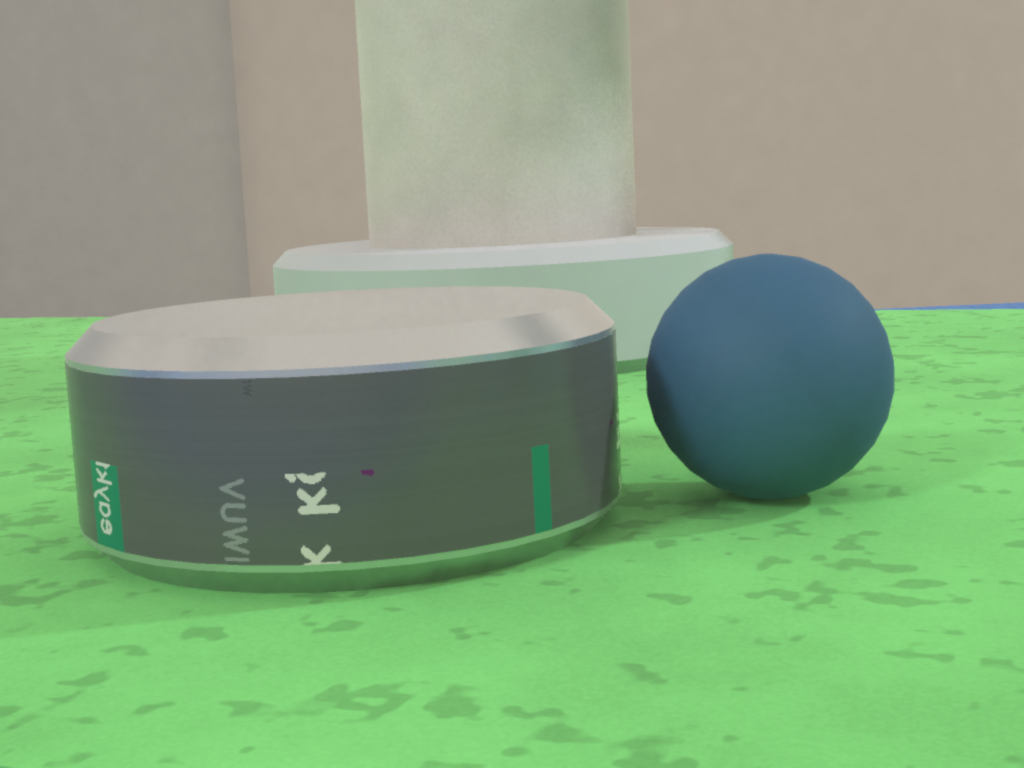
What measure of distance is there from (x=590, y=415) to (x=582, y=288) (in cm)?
17.5

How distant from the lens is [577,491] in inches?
8.28

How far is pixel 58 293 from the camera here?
407.2 centimetres

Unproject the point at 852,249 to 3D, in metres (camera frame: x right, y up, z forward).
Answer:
(0.809, 0.319, 3.489)

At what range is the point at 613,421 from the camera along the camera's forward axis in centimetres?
22.3

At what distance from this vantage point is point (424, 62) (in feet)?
1.336

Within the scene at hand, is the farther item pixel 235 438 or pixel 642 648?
pixel 235 438

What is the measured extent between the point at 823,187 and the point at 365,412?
11.275 ft

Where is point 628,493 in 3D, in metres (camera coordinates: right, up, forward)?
(0.020, -0.019, 0.250)

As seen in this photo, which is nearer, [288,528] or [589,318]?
[288,528]

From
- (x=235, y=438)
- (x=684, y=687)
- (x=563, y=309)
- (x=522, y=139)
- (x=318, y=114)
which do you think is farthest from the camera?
(x=318, y=114)

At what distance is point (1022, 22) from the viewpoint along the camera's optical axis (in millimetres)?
3191

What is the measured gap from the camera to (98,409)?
0.205 m

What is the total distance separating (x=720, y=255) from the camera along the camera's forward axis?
41.9 centimetres

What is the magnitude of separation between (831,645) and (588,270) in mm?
227

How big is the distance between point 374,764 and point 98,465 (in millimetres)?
86

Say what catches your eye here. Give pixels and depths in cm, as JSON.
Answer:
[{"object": "can", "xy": [344, 435], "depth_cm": 19.1}]

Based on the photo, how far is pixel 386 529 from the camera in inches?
7.63
